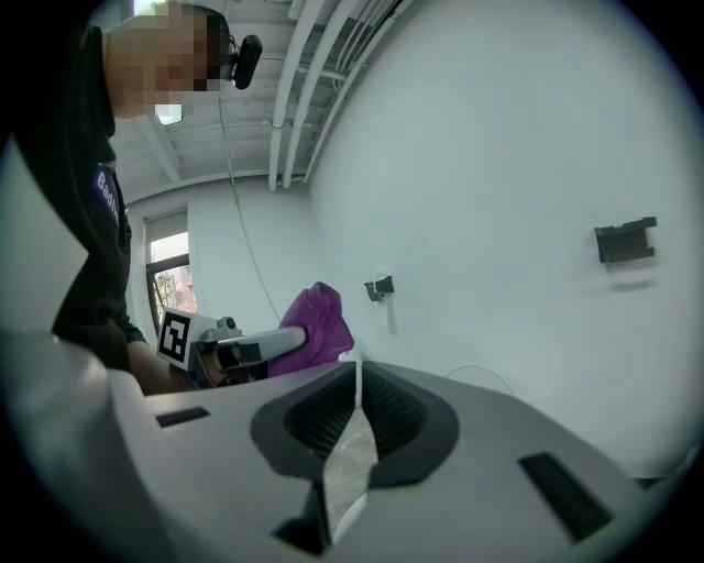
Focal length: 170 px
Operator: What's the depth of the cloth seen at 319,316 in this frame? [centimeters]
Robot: 19.1 cm
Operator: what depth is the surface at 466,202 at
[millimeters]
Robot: 524 mm
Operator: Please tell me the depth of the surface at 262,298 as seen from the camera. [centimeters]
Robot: 165.4 cm
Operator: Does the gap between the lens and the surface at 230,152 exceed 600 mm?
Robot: Yep
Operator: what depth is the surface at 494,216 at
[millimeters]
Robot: 451 mm
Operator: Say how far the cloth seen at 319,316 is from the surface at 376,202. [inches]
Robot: 37.9 in
